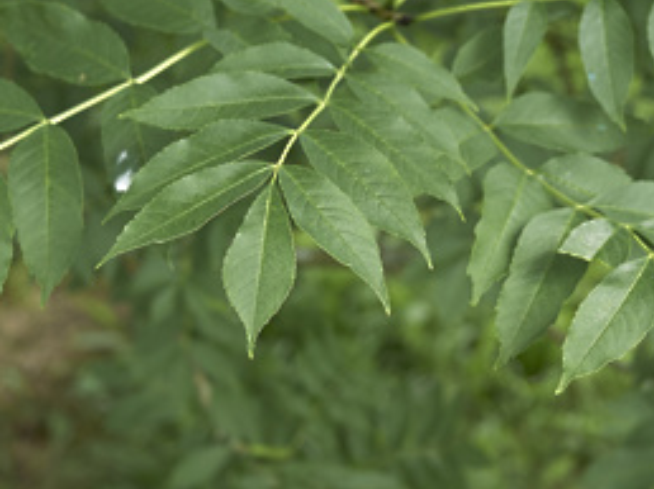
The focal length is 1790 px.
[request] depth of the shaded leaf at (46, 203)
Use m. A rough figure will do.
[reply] 0.74 m
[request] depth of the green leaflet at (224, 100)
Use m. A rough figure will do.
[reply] 0.74 m
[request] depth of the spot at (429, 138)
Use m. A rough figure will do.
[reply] 0.76 m
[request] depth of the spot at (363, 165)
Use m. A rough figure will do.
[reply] 0.72 m
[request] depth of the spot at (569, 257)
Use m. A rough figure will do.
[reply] 0.76 m
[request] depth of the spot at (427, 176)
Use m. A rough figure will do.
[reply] 0.73 m
